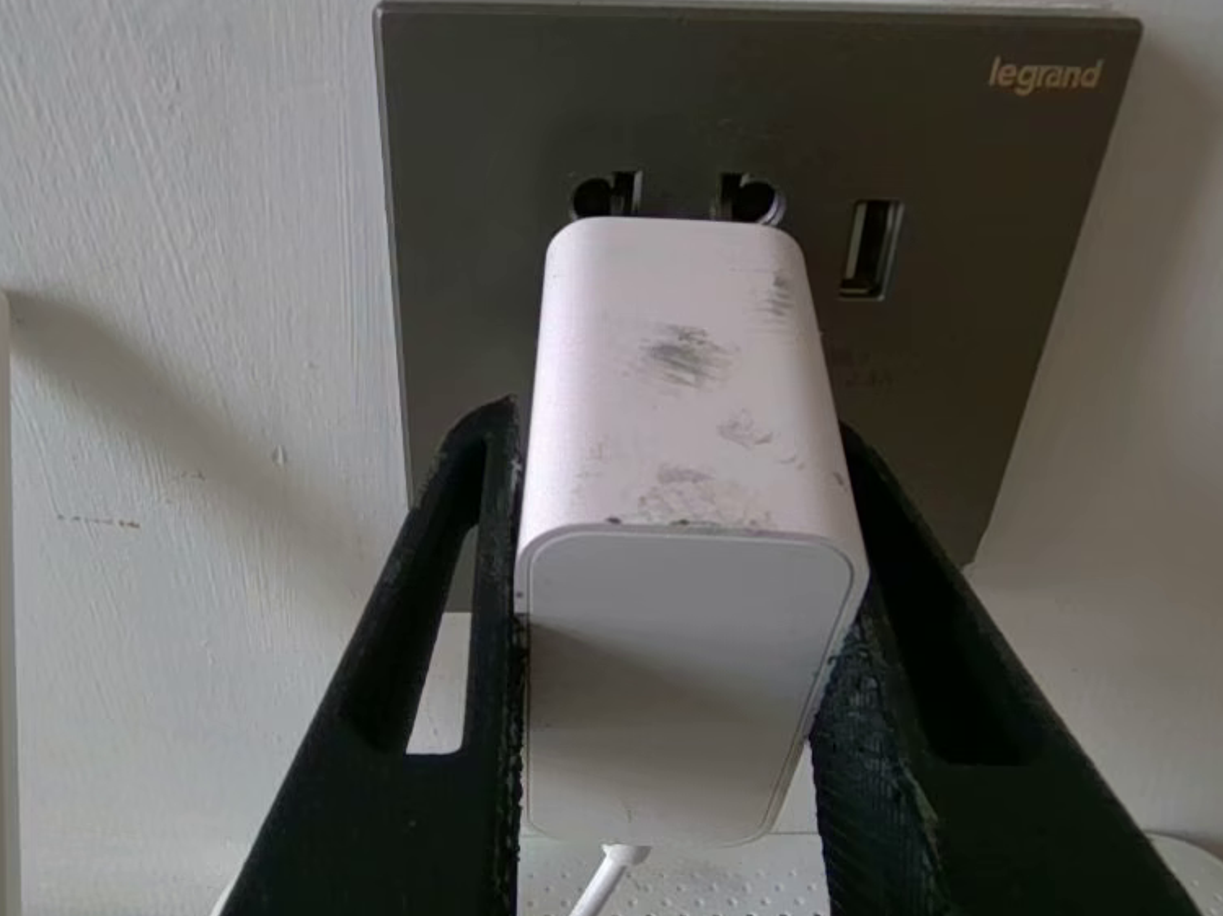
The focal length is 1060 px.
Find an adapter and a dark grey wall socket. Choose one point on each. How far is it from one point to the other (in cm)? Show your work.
Adapter: at (682, 522), depth ≈ 9.0 cm
Dark grey wall socket: at (984, 307), depth ≈ 13.9 cm
Difference across the image ≈ 5.3 cm
Depth difference = 13.9 - 9.0 = 4.9 cm
Distance = sqrt(difference across the image^2 + depth difference^2) = sqrt(5.3^2 + 4.9^2) = 7.2 cm
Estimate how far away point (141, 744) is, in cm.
19.4
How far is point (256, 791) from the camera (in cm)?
20.1
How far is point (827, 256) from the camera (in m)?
0.134
